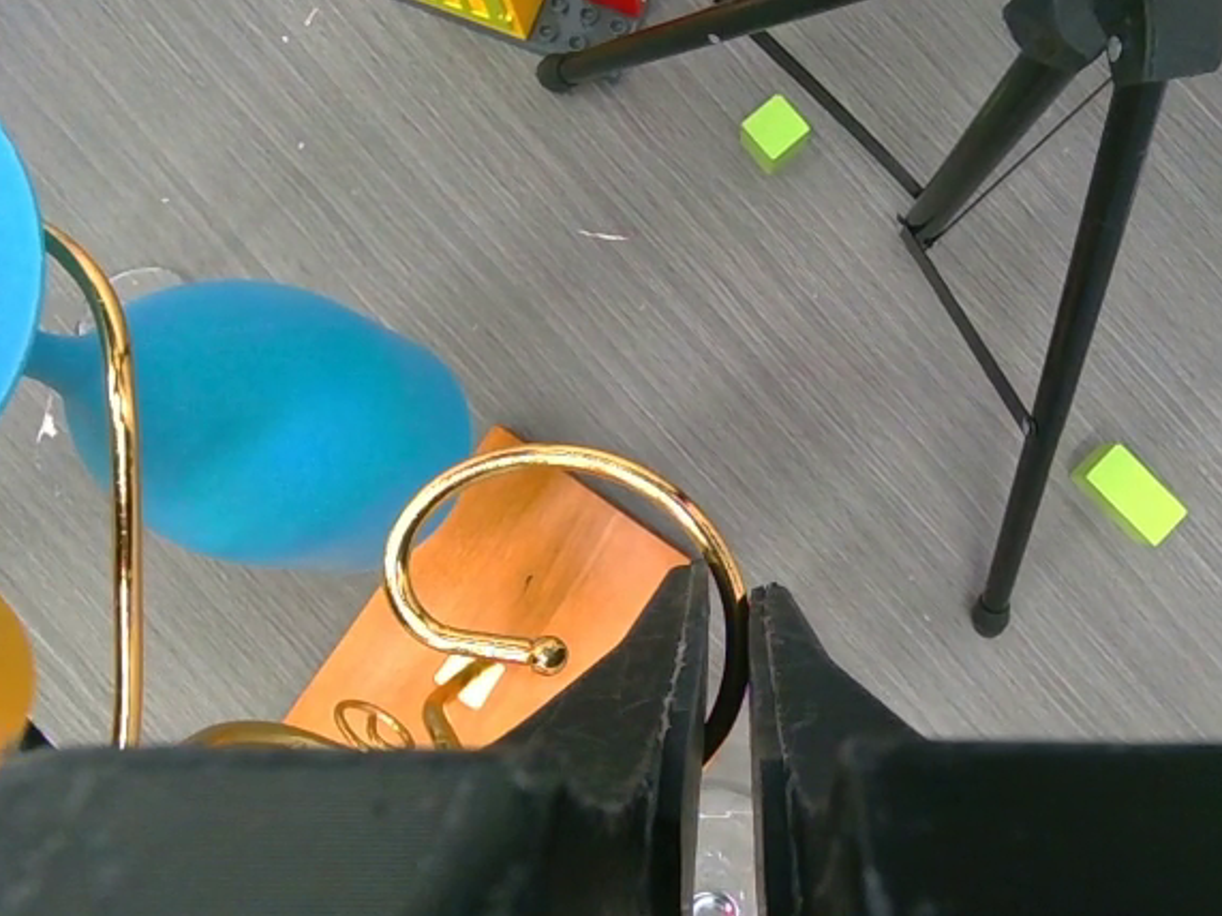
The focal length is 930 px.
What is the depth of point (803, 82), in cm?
47.8
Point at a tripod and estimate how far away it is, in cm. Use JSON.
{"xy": [1137, 18], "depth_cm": 21.6}
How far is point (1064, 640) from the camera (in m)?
0.481
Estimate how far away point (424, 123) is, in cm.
47.2
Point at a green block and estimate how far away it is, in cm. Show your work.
Location: (1118, 482)
Edges: (1092, 455), (1169, 532)
Apparent size = sqrt((1169 - 1092)**2 + (532 - 455)**2) = 109 px
Actual size ~ 5.5 cm
Depth = focal length * actual size / apparent size = 930 * 5.5 / 109 = 46.9 cm
